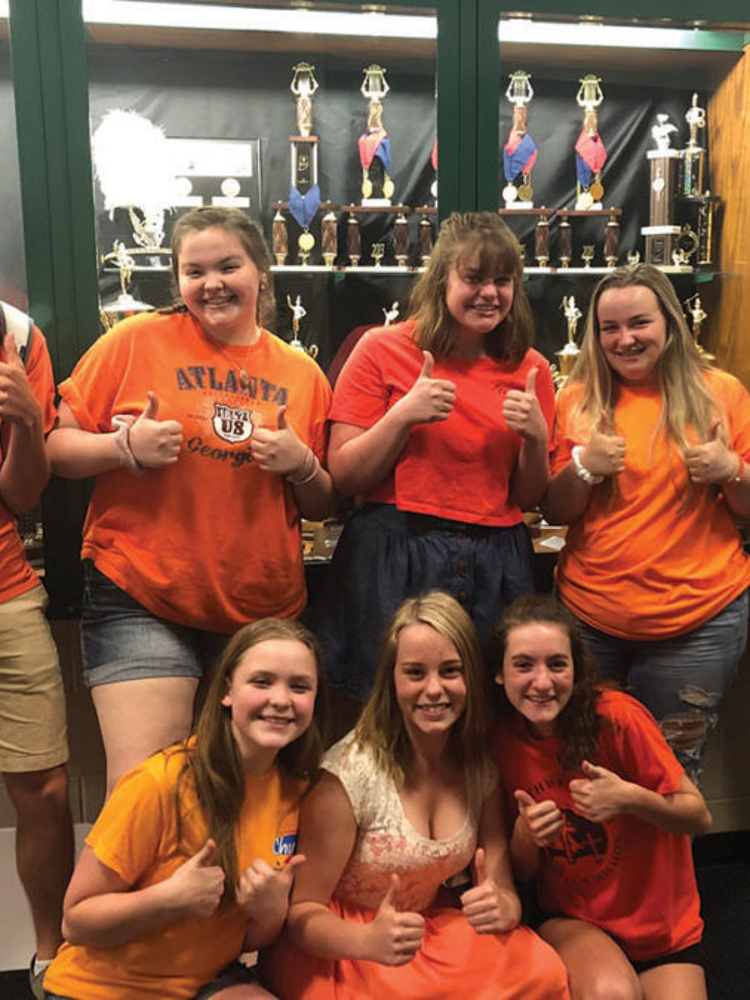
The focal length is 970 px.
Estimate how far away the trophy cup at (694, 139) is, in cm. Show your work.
Opposite edges: (695, 93), (693, 197)
True size: about 31.8 cm
Apparent size = sqrt((695 - 693)^2 + (197 - 93)^2) = 104 px
Distance from the camera = focal length * true size / apparent size = 970 * 31.8 / 104 = 296.6 cm
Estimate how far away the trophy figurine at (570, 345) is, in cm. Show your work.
Opposite edges: (573, 295), (564, 382)
True size: about 27.3 cm
Apparent size = sqrt((573 - 564)^2 + (382 - 295)^2) = 87 px
Distance from the camera = focal length * true size / apparent size = 970 * 27.3 / 87 = 304.4 cm
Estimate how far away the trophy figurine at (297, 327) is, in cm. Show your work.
Opposite edges: (293, 296), (313, 359)
True size: about 19.1 cm
Apparent size = sqrt((313 - 293)^2 + (359 - 296)^2) = 66 px
Distance from the camera = focal length * true size / apparent size = 970 * 19.1 / 66 = 280.7 cm
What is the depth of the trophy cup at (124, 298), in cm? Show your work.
Opposite edges: (115, 241), (142, 312)
True size: about 20.9 cm
Apparent size = sqrt((142 - 115)^2 + (312 - 241)^2) = 76 px
Distance from the camera = focal length * true size / apparent size = 970 * 20.9 / 76 = 266.8 cm
